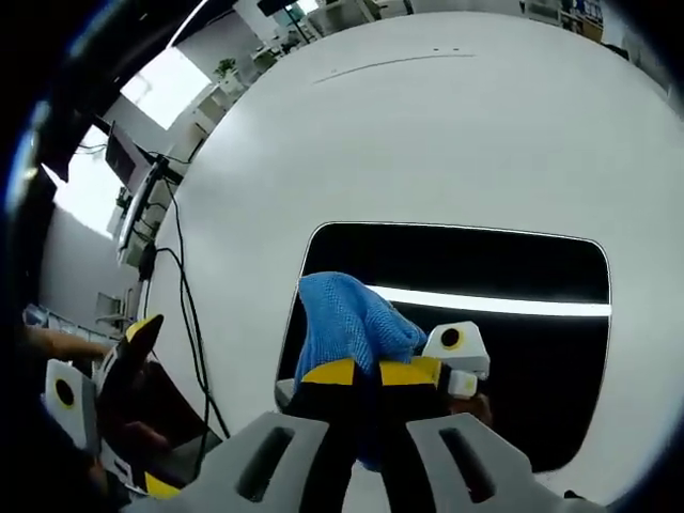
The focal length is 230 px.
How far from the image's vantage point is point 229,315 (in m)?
0.20

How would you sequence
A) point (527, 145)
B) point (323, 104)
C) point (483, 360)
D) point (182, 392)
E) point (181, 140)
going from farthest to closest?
point (181, 140)
point (323, 104)
point (182, 392)
point (527, 145)
point (483, 360)

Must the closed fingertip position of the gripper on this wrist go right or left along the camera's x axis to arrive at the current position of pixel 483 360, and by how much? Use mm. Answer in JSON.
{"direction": "right", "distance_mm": 61}

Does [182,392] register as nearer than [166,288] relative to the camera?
Yes

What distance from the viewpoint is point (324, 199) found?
199 mm

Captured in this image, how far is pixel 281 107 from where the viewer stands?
0.34 m

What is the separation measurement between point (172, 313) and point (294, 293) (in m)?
0.27

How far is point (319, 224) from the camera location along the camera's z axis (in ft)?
0.63

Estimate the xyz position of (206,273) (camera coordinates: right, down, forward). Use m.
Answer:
(-0.190, 0.016, 0.246)

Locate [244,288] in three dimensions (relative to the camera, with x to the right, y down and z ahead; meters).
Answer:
(-0.110, 0.027, 0.205)

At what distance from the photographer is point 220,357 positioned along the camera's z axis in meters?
0.19

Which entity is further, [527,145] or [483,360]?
[527,145]

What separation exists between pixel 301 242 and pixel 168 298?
11.98 inches

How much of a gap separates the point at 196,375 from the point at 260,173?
0.28 m

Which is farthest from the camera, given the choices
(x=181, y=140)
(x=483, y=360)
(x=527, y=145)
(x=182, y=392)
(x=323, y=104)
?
(x=181, y=140)

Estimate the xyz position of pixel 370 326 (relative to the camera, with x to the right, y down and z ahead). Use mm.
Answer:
(8, 33, 110)

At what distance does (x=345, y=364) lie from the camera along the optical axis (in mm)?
96

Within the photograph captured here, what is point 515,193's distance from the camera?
129 millimetres

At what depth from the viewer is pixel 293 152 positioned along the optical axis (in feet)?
0.83

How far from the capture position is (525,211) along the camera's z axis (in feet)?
0.40

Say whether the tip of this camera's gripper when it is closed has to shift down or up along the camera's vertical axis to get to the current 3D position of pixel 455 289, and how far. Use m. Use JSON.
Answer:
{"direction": "up", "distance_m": 0.038}

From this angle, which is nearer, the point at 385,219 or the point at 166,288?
the point at 385,219

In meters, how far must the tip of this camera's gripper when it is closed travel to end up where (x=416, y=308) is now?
0.04

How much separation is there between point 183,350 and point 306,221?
25.1 cm

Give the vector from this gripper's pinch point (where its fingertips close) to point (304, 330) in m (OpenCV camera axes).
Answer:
(-0.048, -0.004, 0.030)

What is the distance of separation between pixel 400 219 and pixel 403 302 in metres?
0.06

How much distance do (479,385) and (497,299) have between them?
2.00 inches
